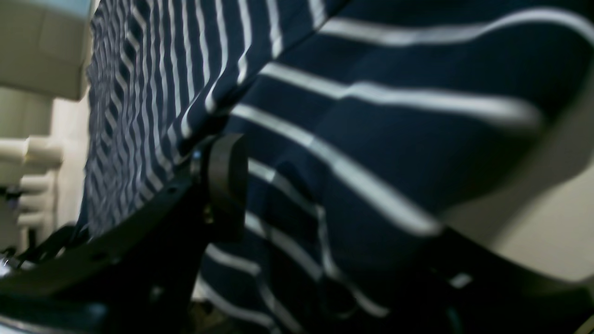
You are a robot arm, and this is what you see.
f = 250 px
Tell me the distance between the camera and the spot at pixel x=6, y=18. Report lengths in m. 0.486
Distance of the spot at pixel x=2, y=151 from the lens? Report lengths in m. 0.639
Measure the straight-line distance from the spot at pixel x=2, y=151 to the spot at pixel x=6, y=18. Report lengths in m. 0.349
